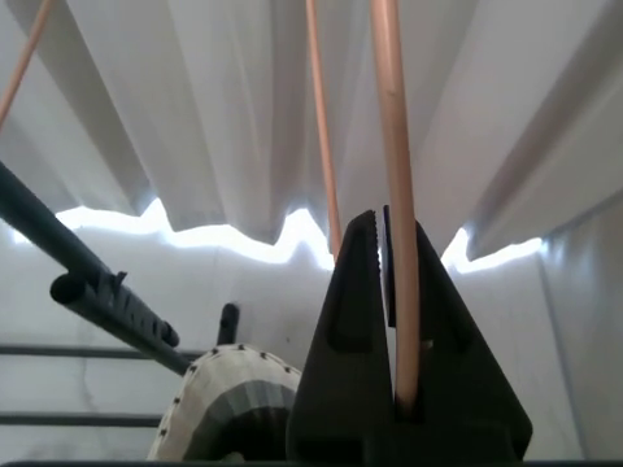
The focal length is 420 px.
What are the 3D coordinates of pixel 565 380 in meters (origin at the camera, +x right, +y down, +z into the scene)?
(0.669, 0.388, 1.044)

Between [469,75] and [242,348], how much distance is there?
1.768ft

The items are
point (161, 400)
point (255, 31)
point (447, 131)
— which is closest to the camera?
point (255, 31)

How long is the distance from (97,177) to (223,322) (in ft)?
1.444

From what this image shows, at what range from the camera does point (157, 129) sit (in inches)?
31.31

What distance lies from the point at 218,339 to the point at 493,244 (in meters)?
0.769

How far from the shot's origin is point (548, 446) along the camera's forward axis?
3.210 feet

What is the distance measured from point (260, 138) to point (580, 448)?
105.7 cm

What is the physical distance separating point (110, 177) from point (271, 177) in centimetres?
38.7

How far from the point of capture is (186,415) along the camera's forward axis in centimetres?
60.3

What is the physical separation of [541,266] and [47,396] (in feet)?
4.291

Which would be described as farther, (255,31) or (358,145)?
(358,145)

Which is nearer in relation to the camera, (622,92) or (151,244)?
(622,92)

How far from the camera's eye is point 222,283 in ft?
3.610

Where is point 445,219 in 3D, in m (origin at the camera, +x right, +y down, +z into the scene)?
(0.329, -0.034, 0.999)

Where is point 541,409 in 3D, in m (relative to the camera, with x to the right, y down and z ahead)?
(0.588, 0.449, 1.015)

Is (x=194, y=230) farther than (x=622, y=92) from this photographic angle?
Yes

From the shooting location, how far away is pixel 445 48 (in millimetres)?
600

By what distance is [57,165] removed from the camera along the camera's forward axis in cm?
97.1

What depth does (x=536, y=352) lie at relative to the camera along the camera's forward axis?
1.071m

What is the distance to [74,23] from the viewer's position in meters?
0.674

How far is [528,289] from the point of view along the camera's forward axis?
1.145m

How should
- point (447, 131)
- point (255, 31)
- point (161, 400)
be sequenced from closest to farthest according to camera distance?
point (255, 31)
point (447, 131)
point (161, 400)
